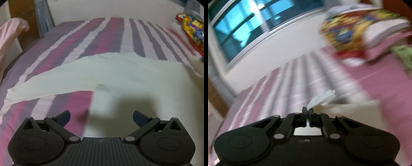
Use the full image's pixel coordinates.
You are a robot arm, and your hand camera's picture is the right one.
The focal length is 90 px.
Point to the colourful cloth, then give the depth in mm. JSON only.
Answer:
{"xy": [345, 33], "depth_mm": 369}

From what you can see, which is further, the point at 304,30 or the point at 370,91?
the point at 304,30

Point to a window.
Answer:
[246, 25]

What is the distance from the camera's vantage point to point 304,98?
0.399 meters

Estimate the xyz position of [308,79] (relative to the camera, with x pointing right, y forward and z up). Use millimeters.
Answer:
(7, 522, 40)

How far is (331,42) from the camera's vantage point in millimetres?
532

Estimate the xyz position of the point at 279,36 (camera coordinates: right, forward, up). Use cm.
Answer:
(-30.7, 91.8, 55.2)

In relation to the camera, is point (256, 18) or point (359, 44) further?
point (256, 18)

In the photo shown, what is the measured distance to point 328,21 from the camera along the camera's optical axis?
22.80 inches

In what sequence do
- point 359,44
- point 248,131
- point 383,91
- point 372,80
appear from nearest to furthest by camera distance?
point 248,131 < point 383,91 < point 372,80 < point 359,44

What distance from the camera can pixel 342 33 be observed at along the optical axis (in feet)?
1.293

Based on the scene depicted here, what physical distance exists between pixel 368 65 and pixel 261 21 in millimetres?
1177

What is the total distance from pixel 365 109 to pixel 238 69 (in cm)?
139.7

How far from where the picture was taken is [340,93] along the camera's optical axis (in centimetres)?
32.4

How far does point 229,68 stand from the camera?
1.039m

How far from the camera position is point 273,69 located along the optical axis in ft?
3.583

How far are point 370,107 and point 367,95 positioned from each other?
47 mm

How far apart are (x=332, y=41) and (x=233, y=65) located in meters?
1.282

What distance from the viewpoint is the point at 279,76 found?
824 mm
